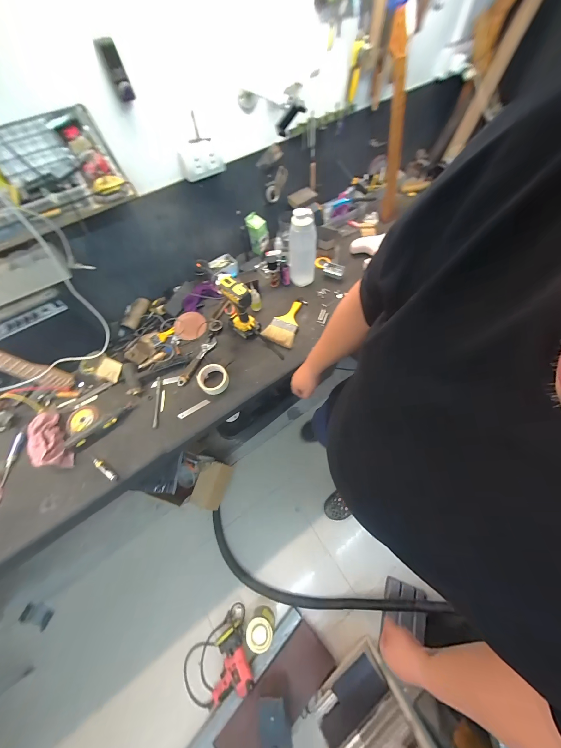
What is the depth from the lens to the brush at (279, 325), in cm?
89.6
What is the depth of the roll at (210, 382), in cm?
79.8
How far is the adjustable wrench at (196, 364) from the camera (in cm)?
84.1
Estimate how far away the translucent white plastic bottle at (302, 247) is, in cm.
88.6
